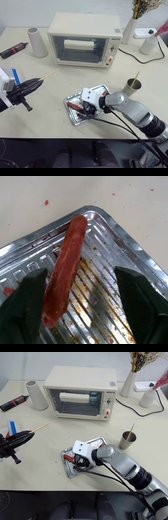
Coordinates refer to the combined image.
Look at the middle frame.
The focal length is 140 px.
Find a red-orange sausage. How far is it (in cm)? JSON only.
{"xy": [64, 270], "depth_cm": 10.8}
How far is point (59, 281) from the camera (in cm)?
10.4
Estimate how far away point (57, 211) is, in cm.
16.0
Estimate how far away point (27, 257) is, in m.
0.13
